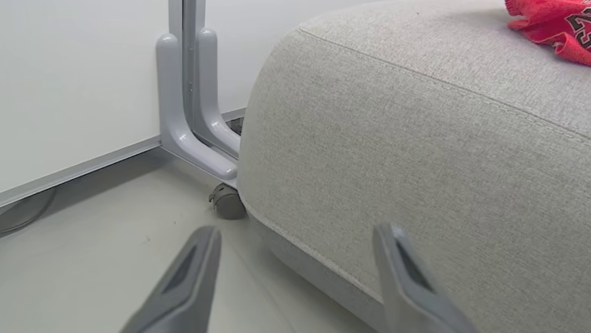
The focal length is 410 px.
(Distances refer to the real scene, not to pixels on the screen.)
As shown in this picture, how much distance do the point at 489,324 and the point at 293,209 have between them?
218 mm

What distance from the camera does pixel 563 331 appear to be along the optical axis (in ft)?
0.92

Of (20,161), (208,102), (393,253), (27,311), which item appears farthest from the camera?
(208,102)

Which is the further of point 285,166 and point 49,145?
point 49,145

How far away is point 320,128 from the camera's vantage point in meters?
0.38

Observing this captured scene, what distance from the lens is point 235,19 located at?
724 millimetres

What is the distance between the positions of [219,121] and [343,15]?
0.39 meters

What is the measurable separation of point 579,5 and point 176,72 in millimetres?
536

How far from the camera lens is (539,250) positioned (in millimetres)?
280

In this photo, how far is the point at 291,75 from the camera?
407mm

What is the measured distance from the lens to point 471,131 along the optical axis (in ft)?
1.00

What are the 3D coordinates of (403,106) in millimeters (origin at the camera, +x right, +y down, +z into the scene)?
(89, -49, 335)

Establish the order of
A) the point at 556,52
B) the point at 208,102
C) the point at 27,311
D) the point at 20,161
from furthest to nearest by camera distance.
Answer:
the point at 208,102
the point at 20,161
the point at 27,311
the point at 556,52

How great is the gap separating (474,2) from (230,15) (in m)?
0.40

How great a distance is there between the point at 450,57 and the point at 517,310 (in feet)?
0.70

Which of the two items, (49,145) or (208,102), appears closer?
(49,145)

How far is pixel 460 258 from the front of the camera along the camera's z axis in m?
0.32

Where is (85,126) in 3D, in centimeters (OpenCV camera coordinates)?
(-29.1, -5.4, 57.7)

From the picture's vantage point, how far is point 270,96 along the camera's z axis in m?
0.43

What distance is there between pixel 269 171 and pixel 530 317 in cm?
28.3

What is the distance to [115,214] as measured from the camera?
628 mm

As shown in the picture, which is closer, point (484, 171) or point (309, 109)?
point (484, 171)

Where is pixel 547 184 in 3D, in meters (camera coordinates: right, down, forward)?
(0.176, 0.012, 0.274)
